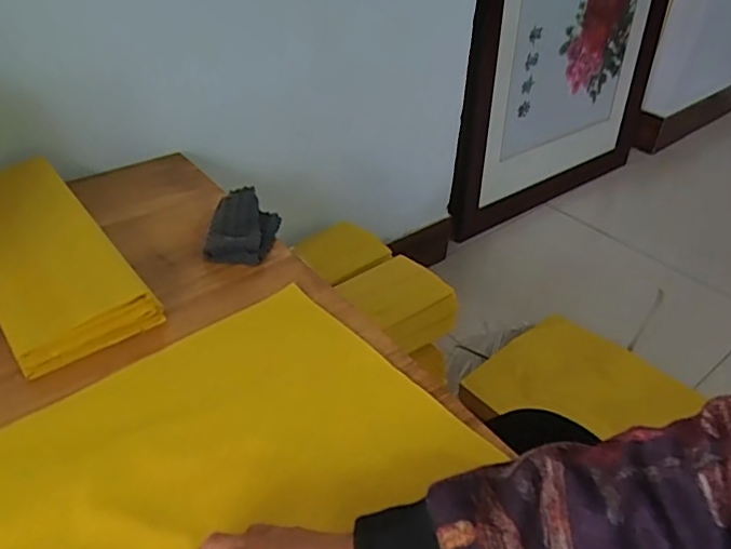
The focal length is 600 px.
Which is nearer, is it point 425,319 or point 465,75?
point 425,319

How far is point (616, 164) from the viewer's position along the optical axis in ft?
5.986

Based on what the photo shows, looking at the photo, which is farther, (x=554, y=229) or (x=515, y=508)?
(x=554, y=229)

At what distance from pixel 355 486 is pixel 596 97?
1438 mm

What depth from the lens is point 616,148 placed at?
71.18 inches

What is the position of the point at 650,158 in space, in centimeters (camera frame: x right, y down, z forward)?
(89.3, -36.3, 188.3)

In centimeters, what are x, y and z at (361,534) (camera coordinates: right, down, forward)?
(-0.2, 13.7, 31.8)

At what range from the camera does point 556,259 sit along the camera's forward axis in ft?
4.745

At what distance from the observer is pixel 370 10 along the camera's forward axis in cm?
98.1

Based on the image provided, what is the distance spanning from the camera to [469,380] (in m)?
1.068

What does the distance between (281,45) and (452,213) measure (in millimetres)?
532

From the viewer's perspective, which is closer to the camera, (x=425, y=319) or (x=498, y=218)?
(x=425, y=319)

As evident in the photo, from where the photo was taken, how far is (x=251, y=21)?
1061 millimetres

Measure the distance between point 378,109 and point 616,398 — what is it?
67.1 cm

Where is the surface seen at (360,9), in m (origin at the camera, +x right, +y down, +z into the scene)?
(-0.009, -0.432, 0.980)

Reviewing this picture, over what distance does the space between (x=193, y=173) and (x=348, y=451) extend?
47.2cm

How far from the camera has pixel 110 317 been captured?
532mm

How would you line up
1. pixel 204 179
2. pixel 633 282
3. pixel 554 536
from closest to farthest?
pixel 554 536 → pixel 204 179 → pixel 633 282

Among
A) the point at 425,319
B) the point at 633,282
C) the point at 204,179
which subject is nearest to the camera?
the point at 204,179

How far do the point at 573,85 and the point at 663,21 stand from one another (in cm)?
49.7

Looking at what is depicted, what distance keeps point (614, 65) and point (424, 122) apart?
711 millimetres

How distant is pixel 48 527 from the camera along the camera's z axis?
0.406 metres

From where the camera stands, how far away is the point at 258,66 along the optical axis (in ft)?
3.671
